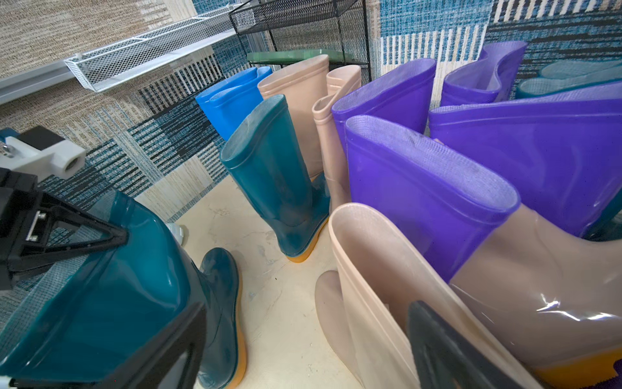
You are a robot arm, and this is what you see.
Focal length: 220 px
Q: The purple shaft at x=445, y=200 would fall on which page of a book spread, right or left, if the image is printed as-is?
(1) left
(2) right
A: (2) right
Q: If a vertical line is drawn on the image halfway between the beige boot at x=342, y=88 and the purple shaft at x=445, y=200, is the purple shaft at x=445, y=200 to its right or left?
(1) left
(2) right
A: (2) right
Q: Which side of the gripper, from the camera's view, would a correct description put the teal boot at x=260, y=154 on, right or left?
(1) left
(2) right
A: (1) left
Q: In a depth map where nearer surfaces are rendered brighter, which of the purple shaft at x=445, y=200 or the beige boot at x=342, y=88 would appear brighter?
(1) the purple shaft
(2) the beige boot
A: (1) the purple shaft
